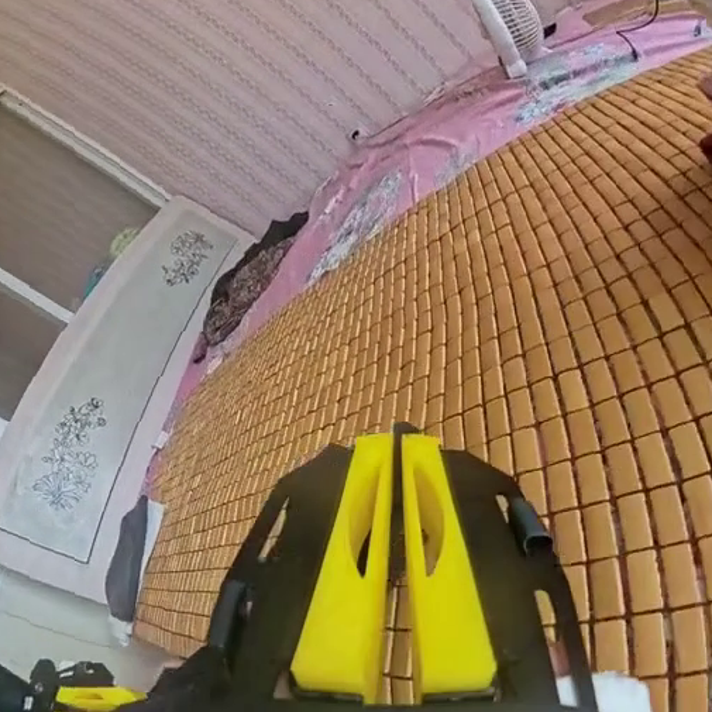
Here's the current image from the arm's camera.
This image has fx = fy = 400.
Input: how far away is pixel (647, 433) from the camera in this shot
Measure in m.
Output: 0.24 m.
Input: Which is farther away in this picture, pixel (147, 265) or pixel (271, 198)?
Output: Pixel (271, 198).
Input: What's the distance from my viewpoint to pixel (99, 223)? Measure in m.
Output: 1.95 m.
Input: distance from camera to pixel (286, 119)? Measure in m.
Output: 1.78 m.
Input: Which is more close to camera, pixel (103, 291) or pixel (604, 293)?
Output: Pixel (604, 293).
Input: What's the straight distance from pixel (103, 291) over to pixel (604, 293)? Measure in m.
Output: 1.82 m.
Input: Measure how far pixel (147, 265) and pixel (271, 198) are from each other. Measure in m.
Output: 0.74 m.
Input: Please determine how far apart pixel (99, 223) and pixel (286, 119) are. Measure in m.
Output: 1.15 m.
